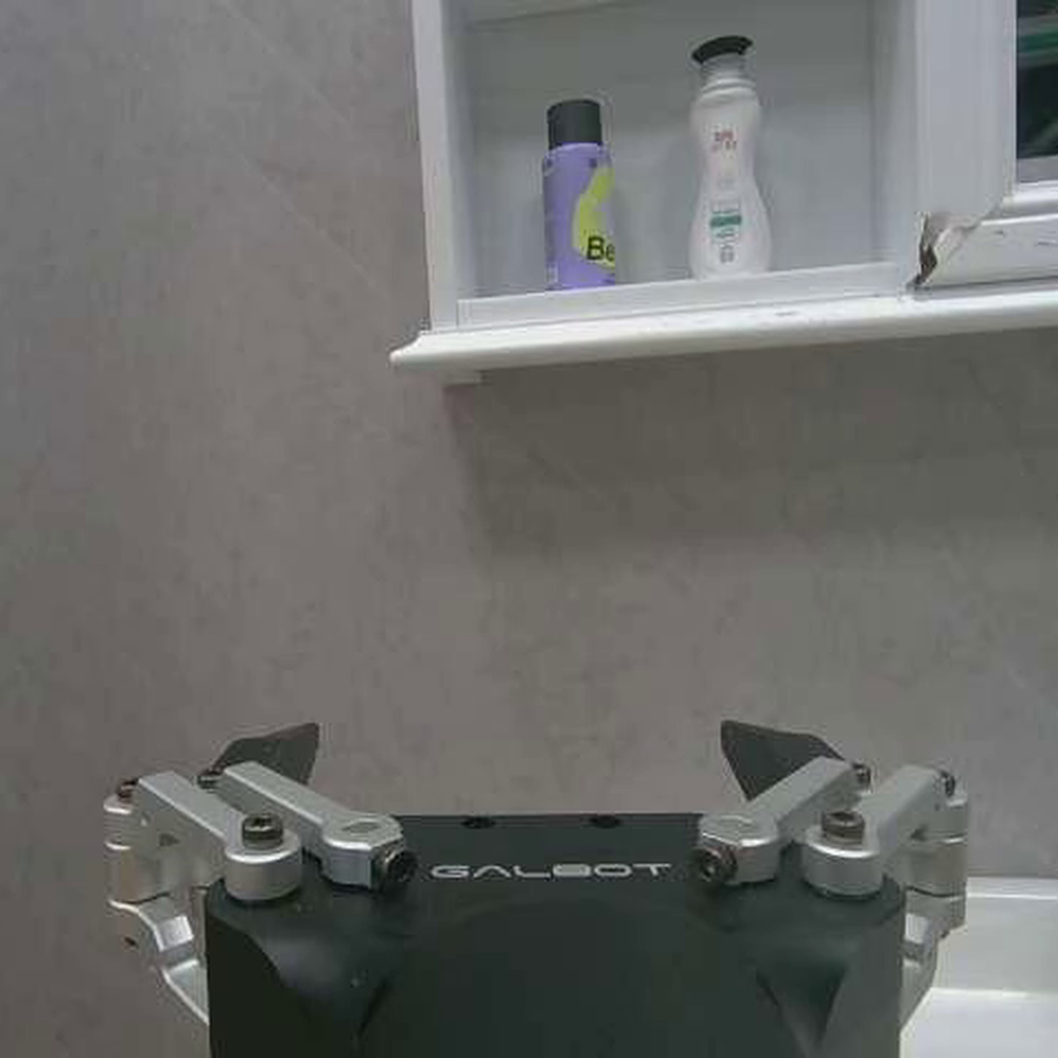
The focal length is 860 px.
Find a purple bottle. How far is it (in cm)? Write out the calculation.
Pixel: (580, 197)
Endpoints: (576, 100), (580, 287)
Apparent size = sqrt((580 - 576)^2 + (287 - 100)^2) = 187 px
Actual size ≈ 11.2 cm
Distance = focal length * actual size / apparent size = 860 * 11.2 / 187 = 51.5 cm
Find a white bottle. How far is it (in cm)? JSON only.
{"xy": [730, 162], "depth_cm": 50.2}
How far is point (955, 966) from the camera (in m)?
0.548
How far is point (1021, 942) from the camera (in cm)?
54.1
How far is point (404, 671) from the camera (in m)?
0.637
